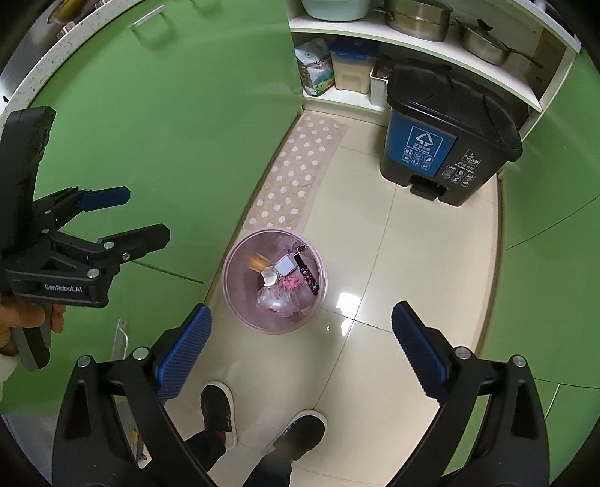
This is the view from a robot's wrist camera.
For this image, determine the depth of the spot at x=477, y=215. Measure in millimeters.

Looks like 673 mm.

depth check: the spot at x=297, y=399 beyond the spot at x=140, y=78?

yep

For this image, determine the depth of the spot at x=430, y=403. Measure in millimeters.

524 mm, roughly.

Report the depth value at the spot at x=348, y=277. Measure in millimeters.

Around 692 mm.

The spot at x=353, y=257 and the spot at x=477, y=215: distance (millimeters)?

Roughly 522 mm in a straight line.

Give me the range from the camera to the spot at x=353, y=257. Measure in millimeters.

Approximately 706 mm.

